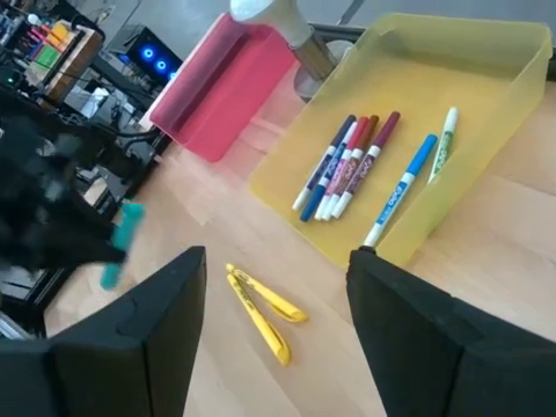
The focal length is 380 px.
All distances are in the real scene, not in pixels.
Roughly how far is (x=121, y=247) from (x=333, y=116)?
0.960 ft

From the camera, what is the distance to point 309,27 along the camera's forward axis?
0.474 m

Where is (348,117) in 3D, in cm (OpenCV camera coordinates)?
(8.5, -11.2, 47.1)

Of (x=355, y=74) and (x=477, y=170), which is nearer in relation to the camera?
(x=477, y=170)

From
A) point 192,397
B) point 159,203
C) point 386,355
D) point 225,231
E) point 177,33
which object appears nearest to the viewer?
point 386,355

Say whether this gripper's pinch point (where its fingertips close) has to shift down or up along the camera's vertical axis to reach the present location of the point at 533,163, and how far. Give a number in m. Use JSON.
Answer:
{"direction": "up", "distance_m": 0.056}

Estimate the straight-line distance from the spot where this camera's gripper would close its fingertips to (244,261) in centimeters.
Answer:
37.6

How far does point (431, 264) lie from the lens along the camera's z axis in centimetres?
34.8

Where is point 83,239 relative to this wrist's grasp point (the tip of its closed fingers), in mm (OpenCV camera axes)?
(-167, 9, 197)

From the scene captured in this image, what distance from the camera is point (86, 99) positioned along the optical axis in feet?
10.834

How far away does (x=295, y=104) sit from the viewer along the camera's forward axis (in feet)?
1.836

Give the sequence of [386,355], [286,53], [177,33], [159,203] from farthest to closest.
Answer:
[177,33], [159,203], [286,53], [386,355]

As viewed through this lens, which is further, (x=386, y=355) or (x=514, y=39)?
(x=514, y=39)

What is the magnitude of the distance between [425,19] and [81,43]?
6.023ft

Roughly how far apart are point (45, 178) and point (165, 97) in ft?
1.454

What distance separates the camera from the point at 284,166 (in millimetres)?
458

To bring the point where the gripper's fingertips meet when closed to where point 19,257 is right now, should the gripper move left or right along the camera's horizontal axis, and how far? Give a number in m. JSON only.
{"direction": "left", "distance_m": 0.196}

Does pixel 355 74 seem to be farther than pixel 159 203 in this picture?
No

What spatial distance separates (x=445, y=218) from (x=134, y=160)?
0.585 m

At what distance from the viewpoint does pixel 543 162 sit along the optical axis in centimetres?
33.3

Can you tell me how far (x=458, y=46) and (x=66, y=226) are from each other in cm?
41.7

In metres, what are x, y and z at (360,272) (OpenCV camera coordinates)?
(0.020, 0.016, 0.097)

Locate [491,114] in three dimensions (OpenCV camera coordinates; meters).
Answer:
(0.170, -0.076, 0.316)

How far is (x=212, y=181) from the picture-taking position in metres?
0.597

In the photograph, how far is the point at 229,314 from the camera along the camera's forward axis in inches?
17.80

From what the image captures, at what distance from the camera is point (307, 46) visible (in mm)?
485

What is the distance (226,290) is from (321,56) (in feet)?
1.085
